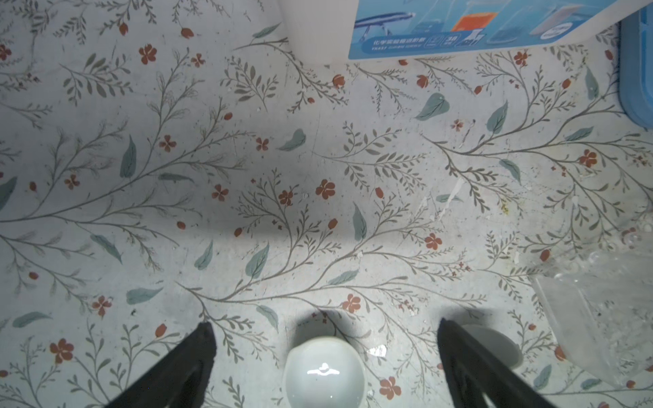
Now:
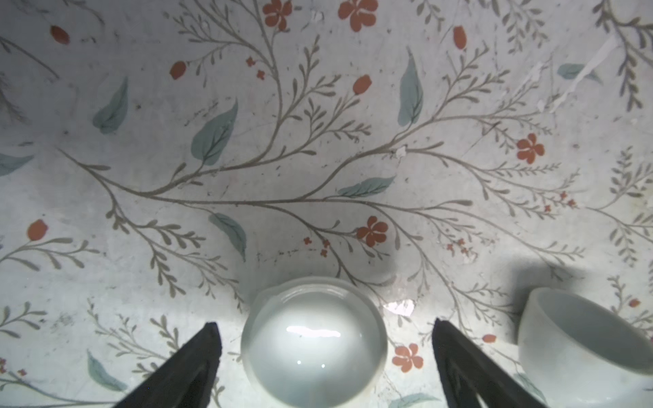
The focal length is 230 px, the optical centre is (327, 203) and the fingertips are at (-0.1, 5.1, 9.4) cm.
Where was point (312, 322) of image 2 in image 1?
[322, 366]
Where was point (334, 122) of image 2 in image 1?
[320, 245]
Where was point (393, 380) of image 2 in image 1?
[383, 406]
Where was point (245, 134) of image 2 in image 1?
[274, 259]
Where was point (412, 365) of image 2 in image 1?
[394, 393]
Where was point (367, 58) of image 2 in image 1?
[333, 210]
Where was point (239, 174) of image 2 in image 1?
[272, 281]
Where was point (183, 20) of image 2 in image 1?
[240, 208]
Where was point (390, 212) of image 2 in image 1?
[360, 290]
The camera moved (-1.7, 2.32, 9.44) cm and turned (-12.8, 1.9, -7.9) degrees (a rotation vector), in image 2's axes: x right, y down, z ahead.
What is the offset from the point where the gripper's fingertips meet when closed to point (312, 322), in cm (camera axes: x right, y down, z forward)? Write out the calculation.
Match in image 1: (322, 366)
Lens distortion: small, but non-square pixels can throw off triangulation
Depth by eye ≈ 11.0 cm
Right of the camera ≈ -0.7 cm
Down from the camera ≈ 5.3 cm
Offset = (right, down, depth) − fingertips = (-0.7, 5.3, 11.0) − (-0.1, 5.1, 9.4) = (-0.6, 0.2, 1.6) cm
Between the fingers? maybe
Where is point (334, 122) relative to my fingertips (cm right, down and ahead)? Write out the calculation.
Match in image 1: (320, 245)
Lens distortion: small, but non-square pixels can throw off triangulation
Depth by eye ≈ 10.9 cm
Right of the camera ≈ 0.3 cm
Down from the camera ≈ -3.6 cm
Offset = (right, down, depth) − fingertips = (0.3, -3.6, 10.9) − (-0.1, 5.1, 9.4) = (0.4, -8.7, 1.5) cm
Between the fingers? no
